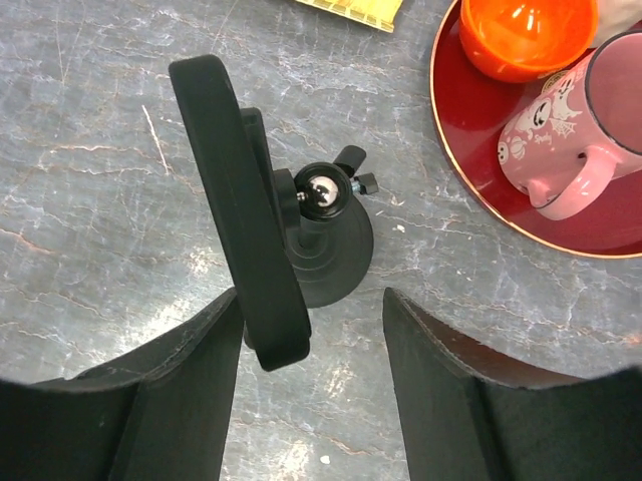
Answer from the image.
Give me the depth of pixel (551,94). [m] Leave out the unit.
0.281
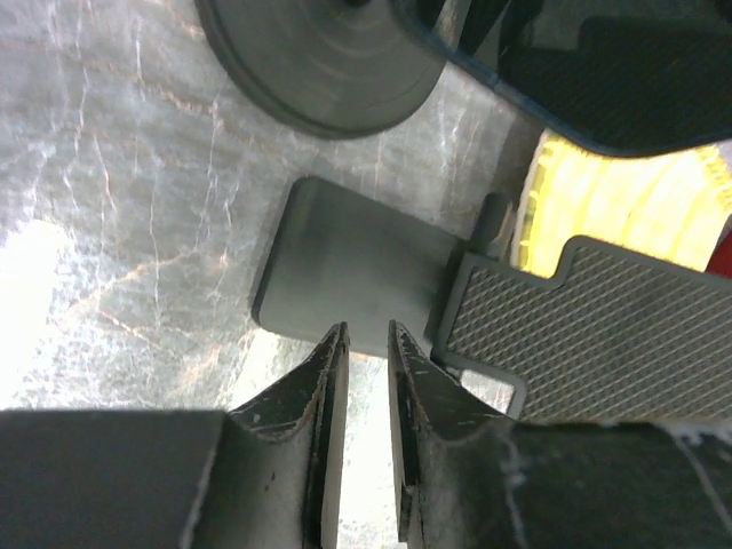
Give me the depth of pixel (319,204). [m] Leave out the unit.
0.195
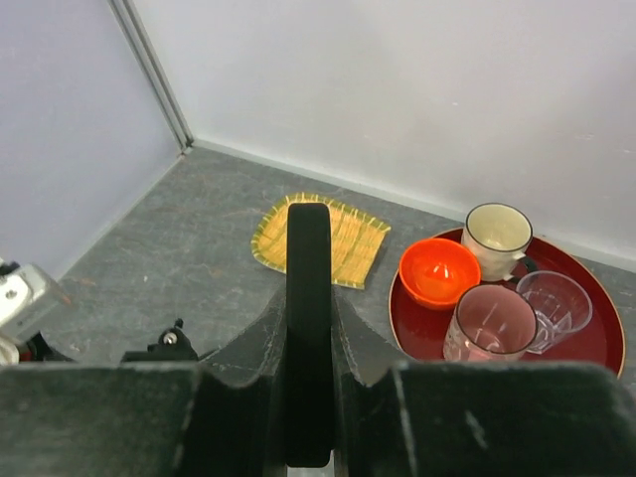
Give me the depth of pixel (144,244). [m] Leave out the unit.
0.725
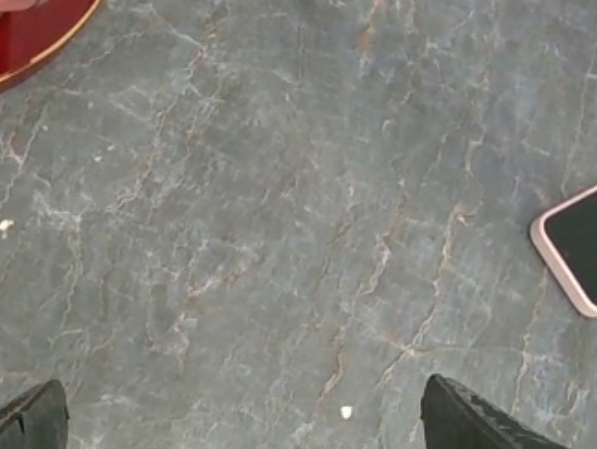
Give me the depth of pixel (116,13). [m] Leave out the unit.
0.445
